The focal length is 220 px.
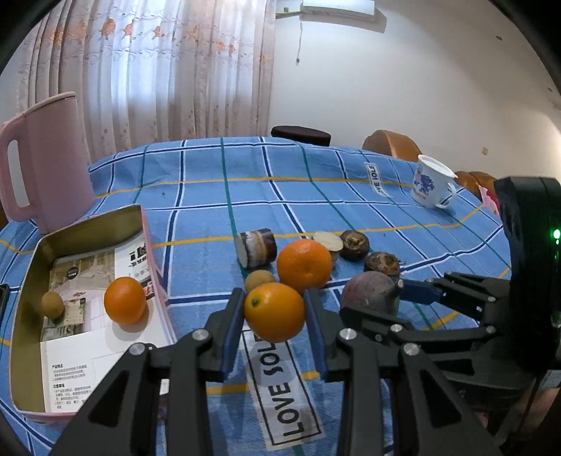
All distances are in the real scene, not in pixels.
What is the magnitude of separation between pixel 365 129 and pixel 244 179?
2361 mm

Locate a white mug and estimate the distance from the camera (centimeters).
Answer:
(430,185), 35.6 centimeters

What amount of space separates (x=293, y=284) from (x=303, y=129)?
2.185m

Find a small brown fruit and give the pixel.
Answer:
(52, 305)

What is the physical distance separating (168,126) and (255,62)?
1.251 metres

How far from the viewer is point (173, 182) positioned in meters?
0.328

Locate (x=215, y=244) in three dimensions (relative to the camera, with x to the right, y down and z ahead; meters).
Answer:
(-0.063, 0.005, 0.226)

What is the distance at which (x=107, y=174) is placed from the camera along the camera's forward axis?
316 mm

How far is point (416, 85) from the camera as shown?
1560mm

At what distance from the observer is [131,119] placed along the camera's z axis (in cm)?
81.5

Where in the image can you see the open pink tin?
(83,224)

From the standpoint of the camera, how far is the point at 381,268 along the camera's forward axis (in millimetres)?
196

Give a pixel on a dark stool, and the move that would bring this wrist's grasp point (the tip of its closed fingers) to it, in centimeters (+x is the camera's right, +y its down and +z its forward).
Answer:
(301,135), offset (25.2, -101.6, 170.1)

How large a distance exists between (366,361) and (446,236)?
0.359 metres

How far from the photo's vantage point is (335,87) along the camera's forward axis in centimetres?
189.8

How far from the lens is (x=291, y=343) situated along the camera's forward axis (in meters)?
0.144

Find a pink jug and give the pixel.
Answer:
(42, 158)

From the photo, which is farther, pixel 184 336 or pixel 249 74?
pixel 249 74

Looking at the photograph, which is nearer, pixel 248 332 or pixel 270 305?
pixel 270 305

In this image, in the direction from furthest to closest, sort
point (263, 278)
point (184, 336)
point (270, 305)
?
point (263, 278) > point (270, 305) > point (184, 336)

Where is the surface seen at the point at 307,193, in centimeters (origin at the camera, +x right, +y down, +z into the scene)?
(5.5, -7.7, 34.6)

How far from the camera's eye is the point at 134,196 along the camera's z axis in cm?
29.7
